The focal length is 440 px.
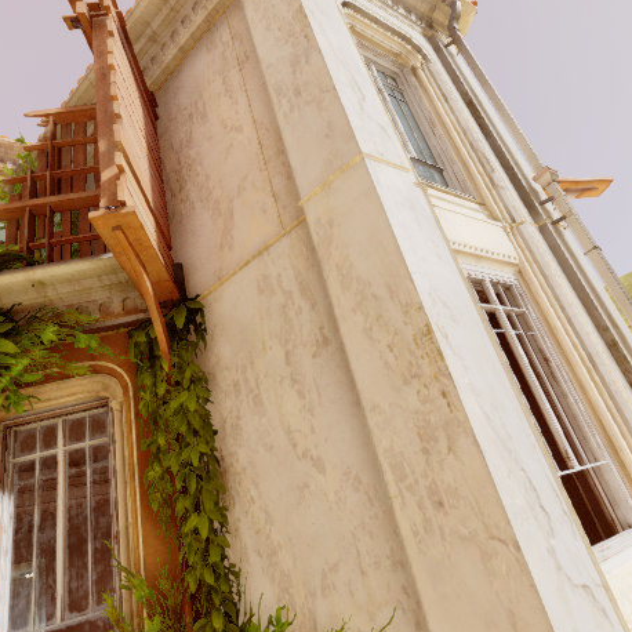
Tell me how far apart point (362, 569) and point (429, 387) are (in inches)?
52.9

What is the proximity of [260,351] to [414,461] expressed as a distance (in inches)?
73.6

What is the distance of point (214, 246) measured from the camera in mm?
4974

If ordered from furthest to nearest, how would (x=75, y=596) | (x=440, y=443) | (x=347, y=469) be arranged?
(x=75, y=596) > (x=347, y=469) > (x=440, y=443)

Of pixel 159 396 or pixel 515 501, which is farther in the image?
pixel 159 396

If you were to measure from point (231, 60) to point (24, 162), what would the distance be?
4.51 m

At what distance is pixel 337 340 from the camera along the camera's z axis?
3541 millimetres

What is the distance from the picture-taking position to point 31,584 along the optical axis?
2042 centimetres

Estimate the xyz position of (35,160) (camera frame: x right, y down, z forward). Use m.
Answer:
(-4.70, -2.59, 7.94)

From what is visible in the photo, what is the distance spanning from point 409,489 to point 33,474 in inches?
320

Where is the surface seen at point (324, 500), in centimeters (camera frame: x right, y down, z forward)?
(8, 138, 324)

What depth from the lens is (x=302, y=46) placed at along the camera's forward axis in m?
4.54

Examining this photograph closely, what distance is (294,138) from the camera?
168 inches

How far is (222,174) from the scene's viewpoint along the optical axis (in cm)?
522

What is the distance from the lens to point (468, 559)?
7.74ft

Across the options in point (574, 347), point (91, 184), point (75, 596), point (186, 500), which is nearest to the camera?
point (186, 500)

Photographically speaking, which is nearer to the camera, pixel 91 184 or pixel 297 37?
pixel 297 37

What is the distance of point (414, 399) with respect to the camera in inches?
111

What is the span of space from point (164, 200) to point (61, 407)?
2.73 m

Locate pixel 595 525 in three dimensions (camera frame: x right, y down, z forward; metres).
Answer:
(3.01, 2.25, 4.45)

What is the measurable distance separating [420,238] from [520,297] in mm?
1883

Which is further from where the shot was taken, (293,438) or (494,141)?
(494,141)

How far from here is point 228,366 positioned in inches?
170
